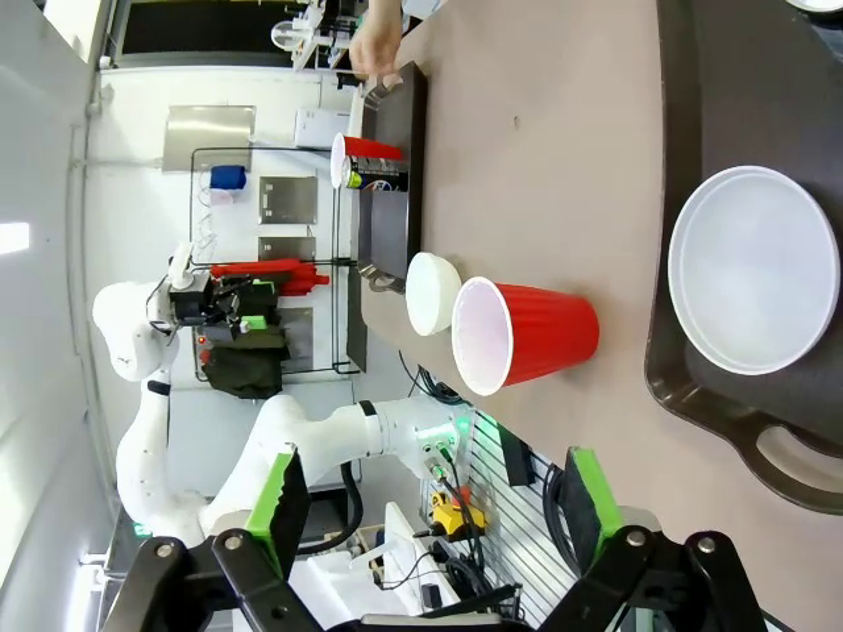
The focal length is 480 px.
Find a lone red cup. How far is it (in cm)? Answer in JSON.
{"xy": [520, 336], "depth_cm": 35.3}
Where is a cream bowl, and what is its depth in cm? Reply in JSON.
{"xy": [434, 294], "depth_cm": 61.0}
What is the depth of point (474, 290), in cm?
40.7
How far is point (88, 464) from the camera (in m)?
2.998
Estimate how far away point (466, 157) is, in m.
0.607
